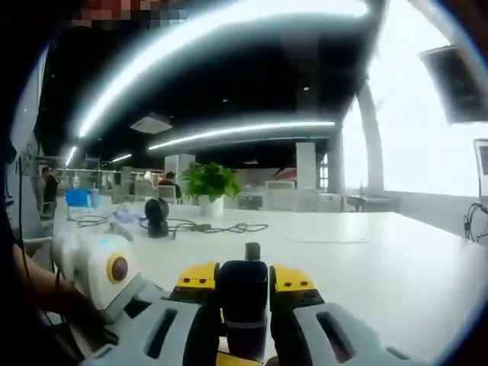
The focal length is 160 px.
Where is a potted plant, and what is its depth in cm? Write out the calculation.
Pixel: (210, 182)
Edge pixels: (197, 197), (231, 171)
Span in pixels = √((231 - 197)² + (197 - 171)²) = 43 px
Actual span ≈ 24.6 cm
Depth = focal length · actual span / span in pixels = 160 · 24.6 / 43 = 91.5 cm
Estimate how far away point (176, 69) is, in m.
1.801
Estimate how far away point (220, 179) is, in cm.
85.5
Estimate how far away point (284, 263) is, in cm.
35.4
